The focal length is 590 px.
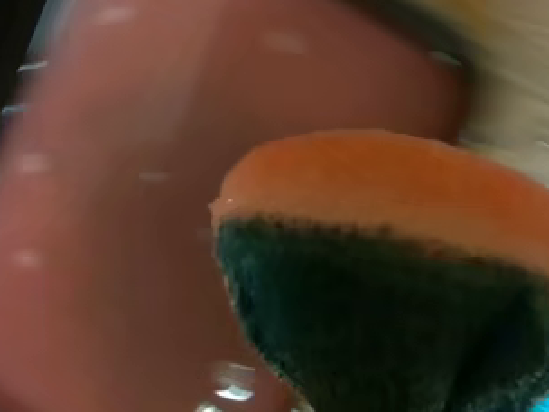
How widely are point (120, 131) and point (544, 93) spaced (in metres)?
0.180

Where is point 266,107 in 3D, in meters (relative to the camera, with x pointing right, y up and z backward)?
(-0.002, 0.041, -0.250)

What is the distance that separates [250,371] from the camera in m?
0.263

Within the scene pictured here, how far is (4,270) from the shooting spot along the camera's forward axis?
297 mm

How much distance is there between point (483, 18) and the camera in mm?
224

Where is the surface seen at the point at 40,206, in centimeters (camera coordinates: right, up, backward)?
(-10.5, -0.1, -28.8)

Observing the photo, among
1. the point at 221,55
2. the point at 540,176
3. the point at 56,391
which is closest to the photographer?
the point at 540,176

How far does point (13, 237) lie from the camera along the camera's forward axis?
11.58 inches

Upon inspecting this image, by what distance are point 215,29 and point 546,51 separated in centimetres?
13.4

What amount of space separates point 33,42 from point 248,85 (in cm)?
10.0

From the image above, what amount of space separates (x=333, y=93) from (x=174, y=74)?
0.070m

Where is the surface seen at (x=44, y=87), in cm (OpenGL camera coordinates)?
(-10.0, 5.2, -28.2)

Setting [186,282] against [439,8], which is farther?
[186,282]

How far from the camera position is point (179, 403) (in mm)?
276

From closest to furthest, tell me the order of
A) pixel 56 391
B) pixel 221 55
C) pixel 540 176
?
pixel 540 176 → pixel 221 55 → pixel 56 391

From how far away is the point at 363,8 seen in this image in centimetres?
23.5

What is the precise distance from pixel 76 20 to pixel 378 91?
135 millimetres

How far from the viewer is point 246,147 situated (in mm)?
255

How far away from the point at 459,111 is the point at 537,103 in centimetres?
3.1

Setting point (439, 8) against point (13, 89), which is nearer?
point (439, 8)

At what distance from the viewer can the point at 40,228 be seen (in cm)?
28.9

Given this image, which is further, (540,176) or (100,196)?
(100,196)

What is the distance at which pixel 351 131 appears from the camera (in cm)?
23.9
